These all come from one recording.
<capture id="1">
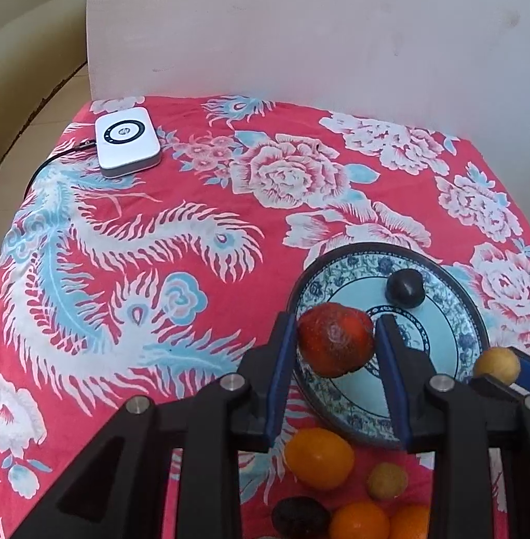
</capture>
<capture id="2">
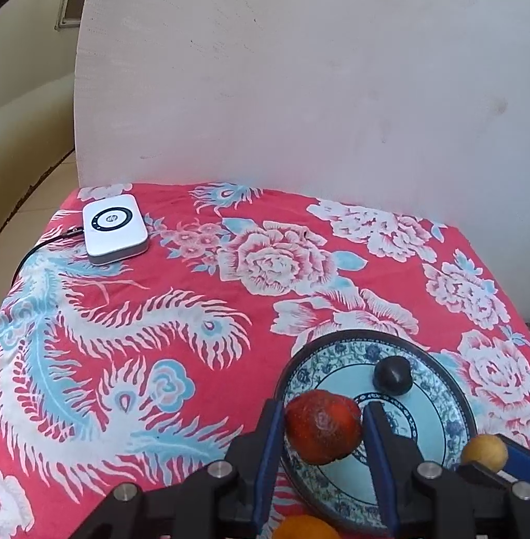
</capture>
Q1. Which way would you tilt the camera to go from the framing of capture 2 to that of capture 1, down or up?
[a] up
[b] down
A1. b

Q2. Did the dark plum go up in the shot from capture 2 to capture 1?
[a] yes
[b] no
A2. a

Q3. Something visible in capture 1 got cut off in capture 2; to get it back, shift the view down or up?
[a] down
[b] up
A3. a

